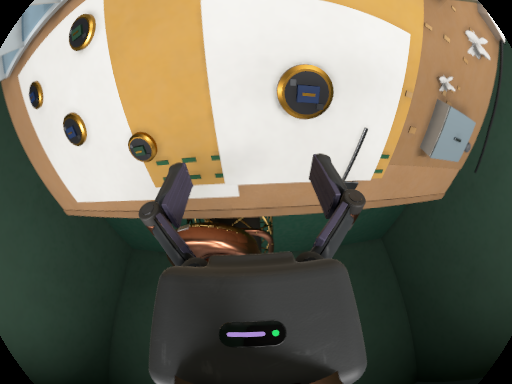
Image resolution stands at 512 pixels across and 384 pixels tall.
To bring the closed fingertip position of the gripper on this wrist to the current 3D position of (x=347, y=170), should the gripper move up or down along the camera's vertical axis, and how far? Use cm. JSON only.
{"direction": "up", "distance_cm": 3.5}

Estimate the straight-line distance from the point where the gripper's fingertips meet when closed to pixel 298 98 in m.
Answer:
0.205

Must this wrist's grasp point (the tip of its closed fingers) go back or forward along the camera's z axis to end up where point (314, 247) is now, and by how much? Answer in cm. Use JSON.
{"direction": "back", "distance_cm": 5.4}

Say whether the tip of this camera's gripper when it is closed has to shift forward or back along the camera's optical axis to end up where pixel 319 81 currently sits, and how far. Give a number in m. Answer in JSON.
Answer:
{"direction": "forward", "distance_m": 0.111}

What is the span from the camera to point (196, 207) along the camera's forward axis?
500 mm

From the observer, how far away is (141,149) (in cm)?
32.2

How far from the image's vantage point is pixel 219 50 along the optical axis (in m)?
0.218

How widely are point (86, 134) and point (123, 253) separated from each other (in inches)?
100.77

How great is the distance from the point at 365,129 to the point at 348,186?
0.554 feet

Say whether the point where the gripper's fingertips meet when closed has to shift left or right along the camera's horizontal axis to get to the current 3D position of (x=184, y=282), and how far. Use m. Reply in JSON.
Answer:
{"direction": "left", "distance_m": 0.019}

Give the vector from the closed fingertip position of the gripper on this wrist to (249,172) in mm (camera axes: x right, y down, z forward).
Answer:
(-10, -27, 266)

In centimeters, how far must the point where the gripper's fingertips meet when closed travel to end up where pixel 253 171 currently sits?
26.6

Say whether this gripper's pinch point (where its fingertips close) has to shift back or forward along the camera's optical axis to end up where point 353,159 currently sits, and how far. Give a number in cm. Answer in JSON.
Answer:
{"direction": "forward", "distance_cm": 23.7}

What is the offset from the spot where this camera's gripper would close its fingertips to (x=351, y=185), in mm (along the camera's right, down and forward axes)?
(263, 0, 296)

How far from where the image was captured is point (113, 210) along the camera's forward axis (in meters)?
0.507

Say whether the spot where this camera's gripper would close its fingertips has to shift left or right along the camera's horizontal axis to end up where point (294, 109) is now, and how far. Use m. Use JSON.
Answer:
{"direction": "right", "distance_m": 0.073}

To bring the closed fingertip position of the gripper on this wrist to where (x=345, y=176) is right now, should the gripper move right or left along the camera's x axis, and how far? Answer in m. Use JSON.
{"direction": "right", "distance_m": 0.232}

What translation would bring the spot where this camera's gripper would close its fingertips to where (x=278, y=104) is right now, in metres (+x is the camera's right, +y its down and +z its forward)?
(0.046, -0.141, 0.157)

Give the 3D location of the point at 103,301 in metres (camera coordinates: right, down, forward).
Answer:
(-1.966, 1.412, 1.353)
